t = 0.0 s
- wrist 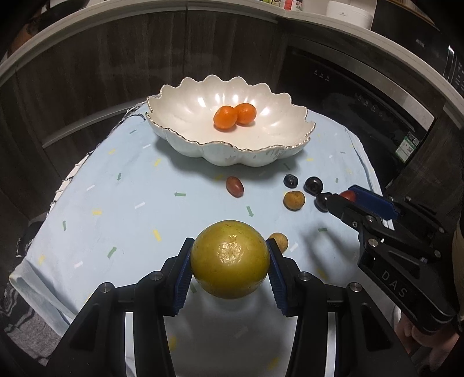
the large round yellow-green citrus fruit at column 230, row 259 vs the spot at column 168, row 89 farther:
spot at column 168, row 89
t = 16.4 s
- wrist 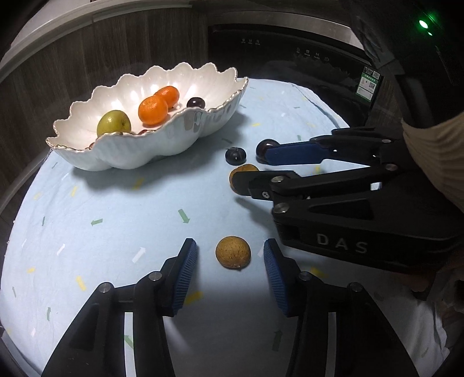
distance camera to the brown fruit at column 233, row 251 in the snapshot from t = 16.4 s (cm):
10.9
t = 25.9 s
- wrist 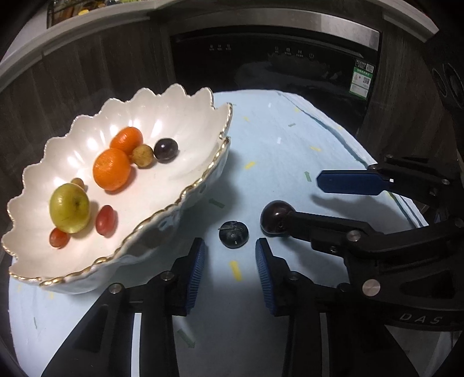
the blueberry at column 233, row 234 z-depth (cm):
12.7
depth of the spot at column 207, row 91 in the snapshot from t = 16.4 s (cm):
25.9
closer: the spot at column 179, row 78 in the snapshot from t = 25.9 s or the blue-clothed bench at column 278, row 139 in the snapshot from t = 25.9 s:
blue-clothed bench at column 278, row 139 in the snapshot from t = 25.9 s
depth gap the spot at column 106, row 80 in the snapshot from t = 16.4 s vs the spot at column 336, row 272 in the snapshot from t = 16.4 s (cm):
24.7
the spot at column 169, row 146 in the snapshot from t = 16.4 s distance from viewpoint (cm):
14.5
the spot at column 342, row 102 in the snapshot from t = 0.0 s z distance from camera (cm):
42.5
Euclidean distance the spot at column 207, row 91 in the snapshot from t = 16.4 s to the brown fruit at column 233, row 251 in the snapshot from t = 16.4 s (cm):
26.3
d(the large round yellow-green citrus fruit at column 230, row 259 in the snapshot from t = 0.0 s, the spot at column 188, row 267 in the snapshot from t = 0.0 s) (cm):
2.5
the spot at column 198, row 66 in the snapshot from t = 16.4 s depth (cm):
57.1
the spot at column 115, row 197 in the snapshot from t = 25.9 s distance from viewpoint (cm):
16.0
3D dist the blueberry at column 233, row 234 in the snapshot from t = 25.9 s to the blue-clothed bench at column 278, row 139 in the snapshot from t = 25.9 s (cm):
15.0
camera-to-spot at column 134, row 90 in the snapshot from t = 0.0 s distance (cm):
44.7
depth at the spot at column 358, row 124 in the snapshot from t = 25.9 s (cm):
30.7
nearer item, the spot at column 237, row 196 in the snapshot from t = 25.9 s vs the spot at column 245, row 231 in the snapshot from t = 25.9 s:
spot at column 245, row 231 in the snapshot from t = 25.9 s
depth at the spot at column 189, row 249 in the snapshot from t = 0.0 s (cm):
10.1
